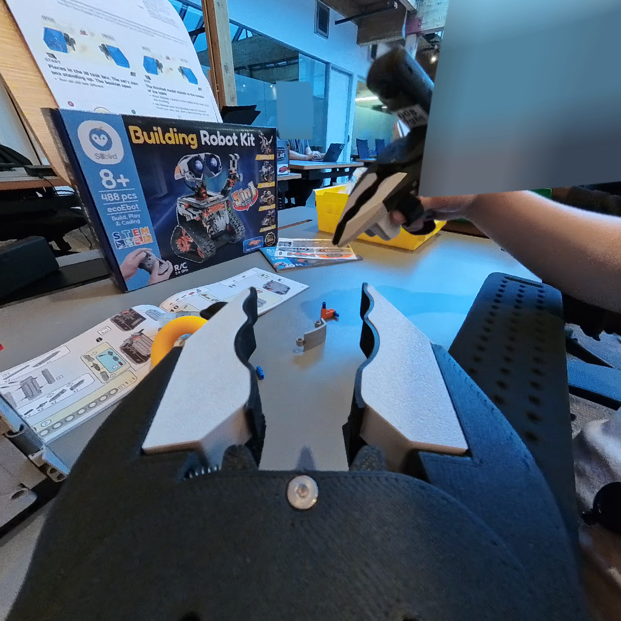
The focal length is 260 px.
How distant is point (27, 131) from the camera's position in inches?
114.09

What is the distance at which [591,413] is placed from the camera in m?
0.583

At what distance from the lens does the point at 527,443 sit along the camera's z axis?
0.184 metres

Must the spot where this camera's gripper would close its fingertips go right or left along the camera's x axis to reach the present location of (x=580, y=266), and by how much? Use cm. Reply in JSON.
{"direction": "right", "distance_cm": 31.4}

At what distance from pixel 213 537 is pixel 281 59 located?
6579 millimetres

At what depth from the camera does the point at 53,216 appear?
5.543 ft

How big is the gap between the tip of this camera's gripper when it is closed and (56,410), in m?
0.244

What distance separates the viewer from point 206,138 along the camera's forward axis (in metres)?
0.395

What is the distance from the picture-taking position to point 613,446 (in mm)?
197

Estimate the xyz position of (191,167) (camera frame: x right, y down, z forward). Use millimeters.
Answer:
(-180, -217, 394)

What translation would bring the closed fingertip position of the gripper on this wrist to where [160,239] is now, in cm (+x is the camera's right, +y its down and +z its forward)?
(-23.0, -9.5, 24.9)

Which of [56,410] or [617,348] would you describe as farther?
[617,348]

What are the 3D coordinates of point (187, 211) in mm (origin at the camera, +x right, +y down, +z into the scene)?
(-197, -158, 415)

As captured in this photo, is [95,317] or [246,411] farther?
[95,317]

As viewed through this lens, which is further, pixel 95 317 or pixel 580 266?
pixel 95 317

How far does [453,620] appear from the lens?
0.037 metres

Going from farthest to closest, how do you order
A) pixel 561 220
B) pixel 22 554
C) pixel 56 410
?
1. pixel 561 220
2. pixel 56 410
3. pixel 22 554

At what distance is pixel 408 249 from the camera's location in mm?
592

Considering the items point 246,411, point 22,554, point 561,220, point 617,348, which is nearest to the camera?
point 246,411

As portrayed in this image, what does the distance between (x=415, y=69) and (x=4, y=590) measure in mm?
460

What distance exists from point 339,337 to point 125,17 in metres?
0.610

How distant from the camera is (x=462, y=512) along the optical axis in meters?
0.047

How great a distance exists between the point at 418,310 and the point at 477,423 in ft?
1.088

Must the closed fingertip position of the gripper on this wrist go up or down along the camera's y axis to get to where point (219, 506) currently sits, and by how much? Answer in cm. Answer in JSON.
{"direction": "down", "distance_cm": 5.1}

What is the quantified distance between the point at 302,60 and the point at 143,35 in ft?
20.490

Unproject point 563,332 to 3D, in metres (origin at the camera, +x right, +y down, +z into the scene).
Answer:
(0.293, 0.025, 0.302)

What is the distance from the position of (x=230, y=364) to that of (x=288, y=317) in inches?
10.49
